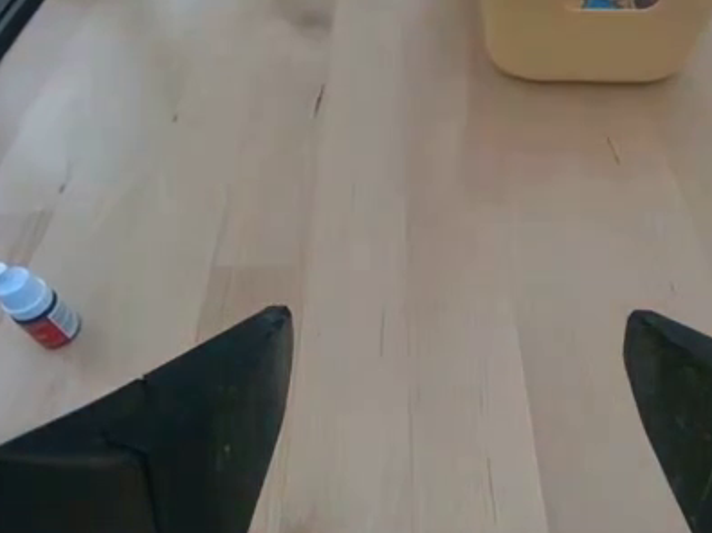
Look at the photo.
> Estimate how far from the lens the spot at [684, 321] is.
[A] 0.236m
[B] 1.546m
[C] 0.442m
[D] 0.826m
[A]
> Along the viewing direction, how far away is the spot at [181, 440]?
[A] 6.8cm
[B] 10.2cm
[A]
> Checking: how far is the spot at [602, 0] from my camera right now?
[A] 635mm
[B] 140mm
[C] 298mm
[C]
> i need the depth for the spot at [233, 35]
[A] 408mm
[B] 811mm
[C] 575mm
[A]
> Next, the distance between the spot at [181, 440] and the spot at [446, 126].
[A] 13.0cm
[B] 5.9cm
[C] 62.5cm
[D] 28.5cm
[D]
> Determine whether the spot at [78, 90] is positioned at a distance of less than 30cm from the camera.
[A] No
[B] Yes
[A]
